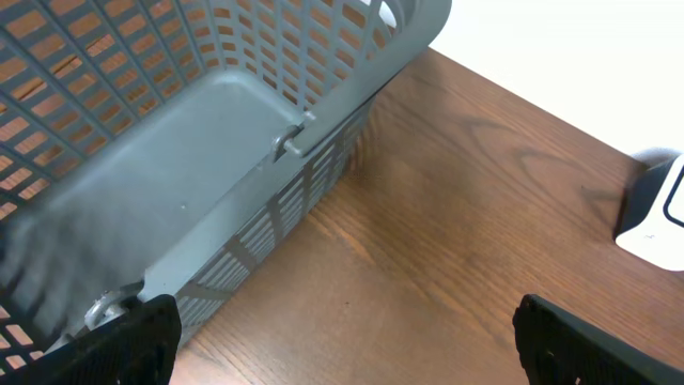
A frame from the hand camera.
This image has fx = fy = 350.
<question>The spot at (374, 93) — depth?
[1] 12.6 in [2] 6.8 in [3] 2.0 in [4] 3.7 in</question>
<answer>[2] 6.8 in</answer>
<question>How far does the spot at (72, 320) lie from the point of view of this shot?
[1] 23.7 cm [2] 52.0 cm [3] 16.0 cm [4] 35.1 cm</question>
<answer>[4] 35.1 cm</answer>
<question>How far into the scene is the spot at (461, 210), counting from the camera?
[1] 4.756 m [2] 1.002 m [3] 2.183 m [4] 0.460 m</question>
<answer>[4] 0.460 m</answer>
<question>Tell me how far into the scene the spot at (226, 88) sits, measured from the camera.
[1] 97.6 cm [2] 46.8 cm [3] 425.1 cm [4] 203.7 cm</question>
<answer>[2] 46.8 cm</answer>
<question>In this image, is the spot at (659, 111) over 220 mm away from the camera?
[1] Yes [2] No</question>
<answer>[1] Yes</answer>
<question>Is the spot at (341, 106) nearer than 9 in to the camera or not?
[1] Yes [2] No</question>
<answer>[1] Yes</answer>
